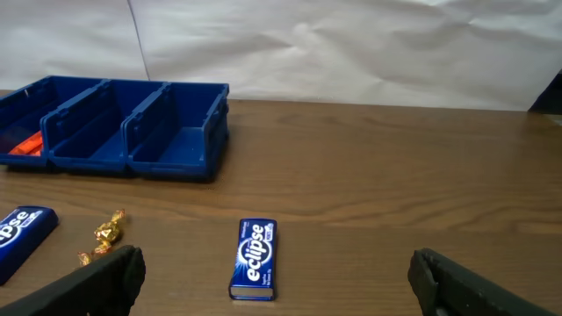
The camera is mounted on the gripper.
Knock the gold-wrapped candy at pixel x=108, y=232 into the dark blue pack at pixel x=252, y=282: which way does the dark blue pack at pixel x=252, y=282 go on camera, left or right? right
Taking horizontal pixel position as a number rising toward the right, does the gold-wrapped candy at pixel x=108, y=232 score lower than the dark blue pack at pixel x=252, y=282? yes
In pixel coordinates with the origin at the top-left and y increasing downward, which has the smaller y value: the dark blue pack at pixel x=252, y=282 or the gold-wrapped candy at pixel x=108, y=232? the gold-wrapped candy
